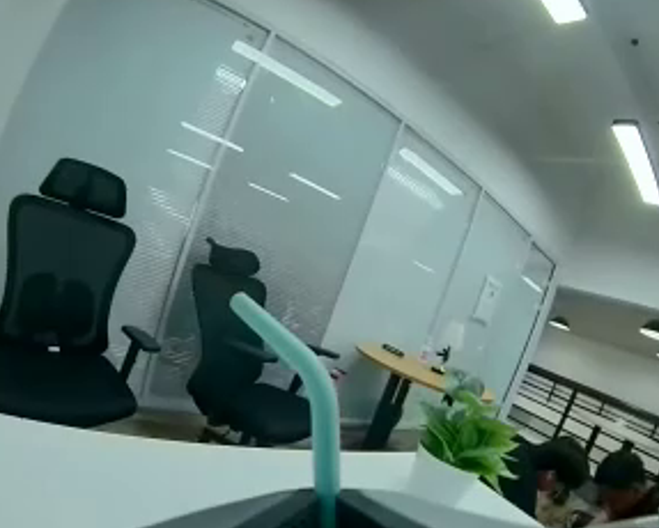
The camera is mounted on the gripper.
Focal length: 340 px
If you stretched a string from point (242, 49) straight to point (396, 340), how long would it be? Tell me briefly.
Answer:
Roughly 2.29 m in a straight line.
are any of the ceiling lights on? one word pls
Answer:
Yes
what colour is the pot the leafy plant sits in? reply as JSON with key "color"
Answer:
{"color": "white"}
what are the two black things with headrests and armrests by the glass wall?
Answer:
office chairs
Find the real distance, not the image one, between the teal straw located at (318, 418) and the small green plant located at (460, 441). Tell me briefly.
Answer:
About 0.43 m apart.
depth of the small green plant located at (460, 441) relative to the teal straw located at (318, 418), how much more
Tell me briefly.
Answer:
Just about 0.33 m.
